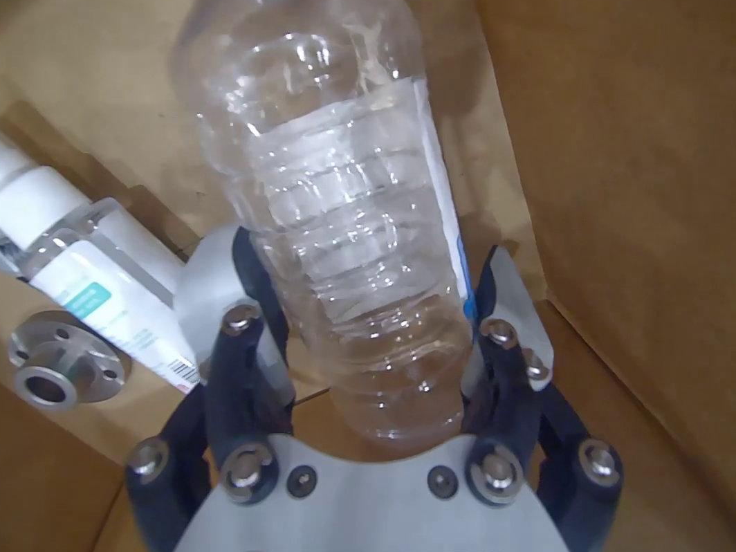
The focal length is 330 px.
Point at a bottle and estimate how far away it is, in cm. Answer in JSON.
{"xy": [297, 68], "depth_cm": 8.2}
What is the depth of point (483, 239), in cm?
16.9
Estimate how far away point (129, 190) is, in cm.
13.7
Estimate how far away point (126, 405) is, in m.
0.185
